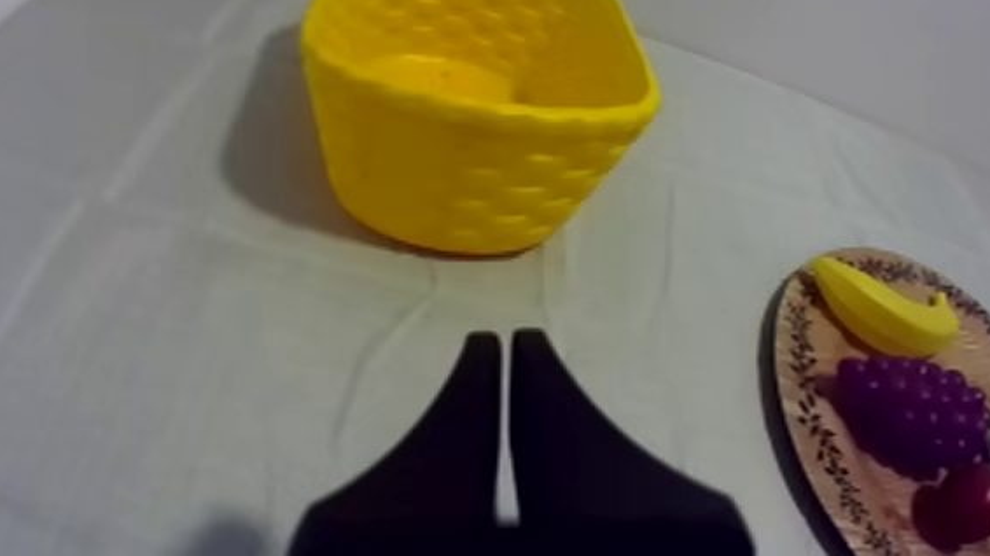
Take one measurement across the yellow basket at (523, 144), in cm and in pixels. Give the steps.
Real size ≈ 17.1 cm
Edges: (300, 38), (626, 146)
Apparent size = √((626 - 300)² + (146 - 38)²) = 343 px
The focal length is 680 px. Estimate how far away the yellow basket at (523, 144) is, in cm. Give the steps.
Distance = focal length × real size / apparent size = 680 × 17.1 / 343 = 33.9 cm
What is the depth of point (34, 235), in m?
0.32
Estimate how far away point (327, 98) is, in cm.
31.4
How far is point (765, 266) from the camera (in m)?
0.46
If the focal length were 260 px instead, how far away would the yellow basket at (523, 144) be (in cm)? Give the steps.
Distance = focal length × real size / apparent size = 260 × 17.1 / 343 = 13.0 cm
